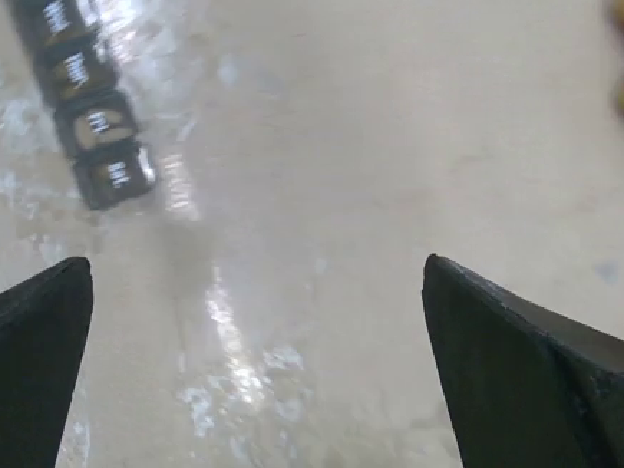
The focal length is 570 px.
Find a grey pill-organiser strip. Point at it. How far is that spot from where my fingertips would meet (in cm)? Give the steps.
Where the fingertips would meet: pixel (257, 269), depth: about 14.9 cm
Grey pill-organiser strip: pixel (58, 19), depth: about 29.3 cm
Ahead = object depth - fingertip depth = 29.3 - 14.9 = 14.4 cm
Right of the fingertips: about -10.5 cm
Down from the fingertips: about -11.3 cm
Straight-line distance = sqrt(ahead^2 + right^2 + down^2) = sqrt(14.4^2 + (-10.5)^2 + (-11.3)^2) = 21.1 cm
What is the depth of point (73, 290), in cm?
13.2
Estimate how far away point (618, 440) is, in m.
0.07
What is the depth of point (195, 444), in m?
0.32
